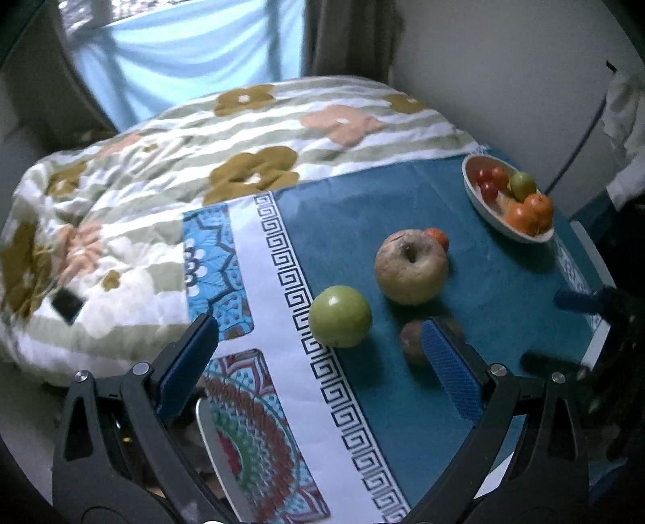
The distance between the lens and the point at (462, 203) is 0.333 m.
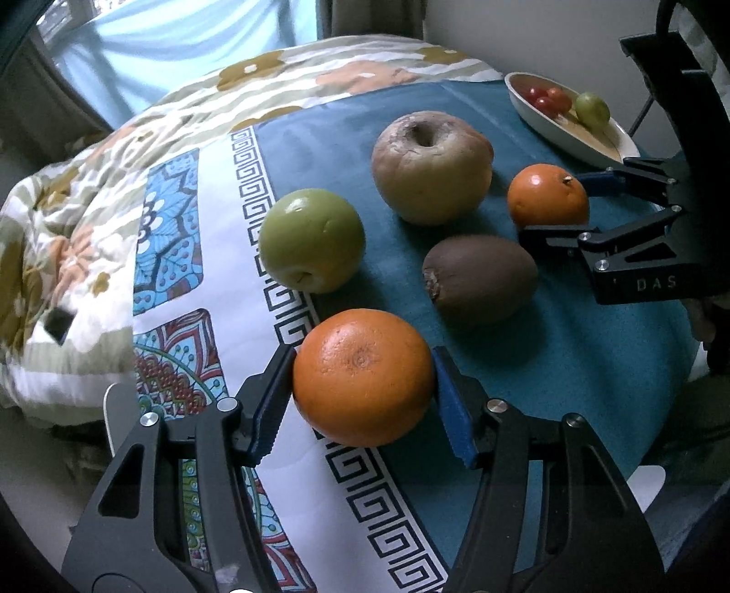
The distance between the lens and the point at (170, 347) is 0.141 m.
